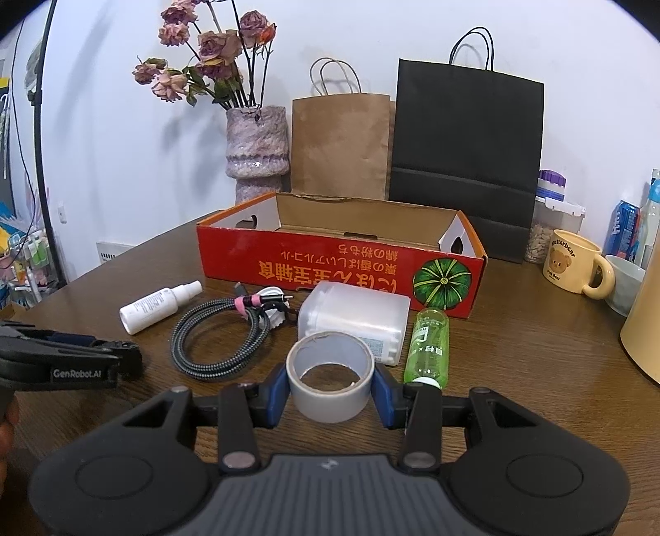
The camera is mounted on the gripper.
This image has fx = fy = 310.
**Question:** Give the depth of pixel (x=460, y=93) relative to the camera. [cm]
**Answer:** 38.4

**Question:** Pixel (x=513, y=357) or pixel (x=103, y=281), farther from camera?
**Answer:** pixel (x=103, y=281)

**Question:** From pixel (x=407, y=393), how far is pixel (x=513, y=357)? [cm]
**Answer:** 21.3

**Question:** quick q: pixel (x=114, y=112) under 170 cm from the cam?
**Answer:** yep

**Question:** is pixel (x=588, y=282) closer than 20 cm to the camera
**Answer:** nope

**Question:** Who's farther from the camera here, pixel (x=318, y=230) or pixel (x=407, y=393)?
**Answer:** pixel (x=318, y=230)

